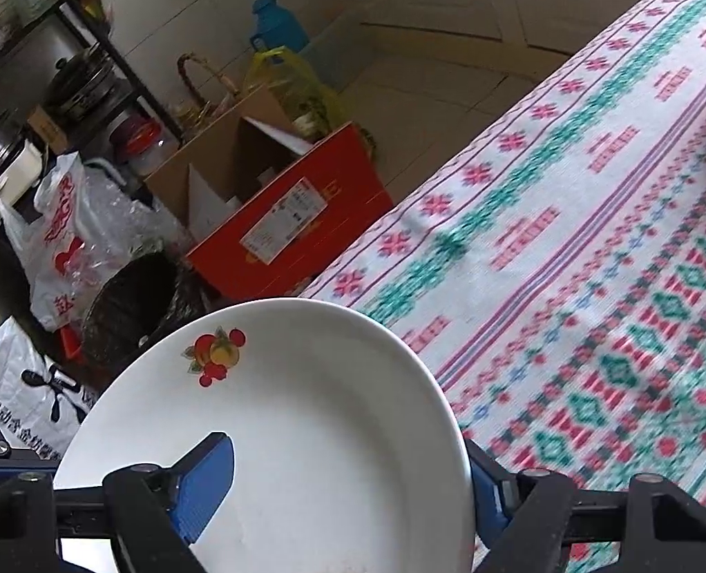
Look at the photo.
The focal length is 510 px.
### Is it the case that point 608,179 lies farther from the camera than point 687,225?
Yes

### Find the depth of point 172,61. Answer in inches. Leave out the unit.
55.6

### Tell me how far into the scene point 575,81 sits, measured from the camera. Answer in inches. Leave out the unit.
10.1

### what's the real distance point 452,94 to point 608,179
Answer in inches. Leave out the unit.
46.4

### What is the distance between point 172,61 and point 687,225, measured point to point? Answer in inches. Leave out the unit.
61.7

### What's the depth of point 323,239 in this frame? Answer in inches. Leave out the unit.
31.4

